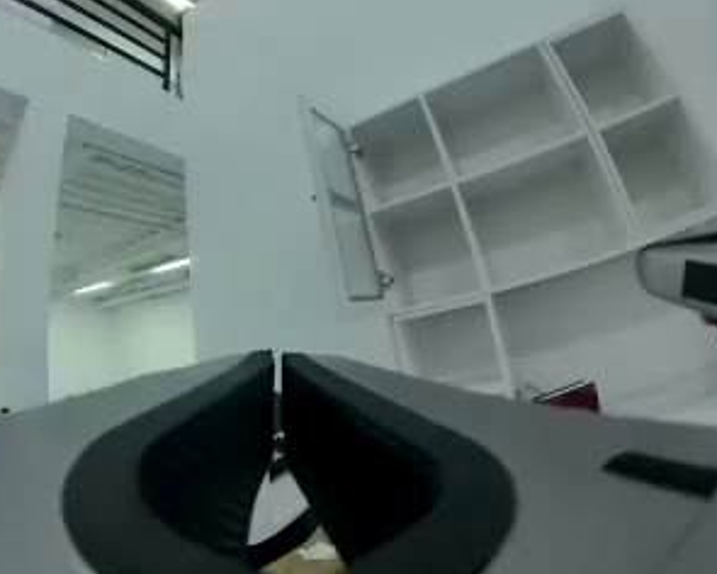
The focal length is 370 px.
the door at (343, 203) depth (m): 1.03
the spot at (219, 35) depth (m): 1.92
deeper object, the spot at (142, 215) vs the spot at (470, 62): spot at (142, 215)
depth at the spot at (305, 1) (m): 1.61
nearer of the spot at (115, 344) and the spot at (125, 35): spot at (125, 35)
